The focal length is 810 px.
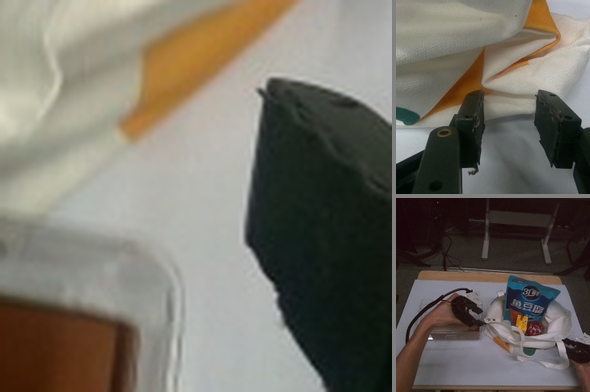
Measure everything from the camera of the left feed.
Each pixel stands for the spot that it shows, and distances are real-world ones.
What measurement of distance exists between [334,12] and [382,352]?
0.202 metres

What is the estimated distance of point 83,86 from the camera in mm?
207

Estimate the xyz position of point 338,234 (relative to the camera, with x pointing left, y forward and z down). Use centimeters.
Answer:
(-1.4, 9.0, 0.4)

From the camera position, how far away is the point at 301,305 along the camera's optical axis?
3.89 inches

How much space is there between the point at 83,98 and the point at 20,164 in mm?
25

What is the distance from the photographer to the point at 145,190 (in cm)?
24.2

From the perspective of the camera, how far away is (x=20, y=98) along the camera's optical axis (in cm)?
14.3

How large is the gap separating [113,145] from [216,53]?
39 mm

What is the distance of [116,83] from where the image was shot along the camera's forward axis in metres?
0.213

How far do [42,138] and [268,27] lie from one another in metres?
0.078

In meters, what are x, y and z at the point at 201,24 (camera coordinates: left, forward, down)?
(-0.001, 0.221, -0.047)

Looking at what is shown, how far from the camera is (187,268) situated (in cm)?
24.0

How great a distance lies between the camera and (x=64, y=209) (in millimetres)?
236

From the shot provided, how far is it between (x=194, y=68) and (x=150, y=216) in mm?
45

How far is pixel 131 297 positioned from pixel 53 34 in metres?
0.107

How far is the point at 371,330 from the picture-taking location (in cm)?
8.6

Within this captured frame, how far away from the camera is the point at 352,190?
87 millimetres

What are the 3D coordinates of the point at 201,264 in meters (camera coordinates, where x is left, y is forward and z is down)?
(0.000, 0.242, 0.019)
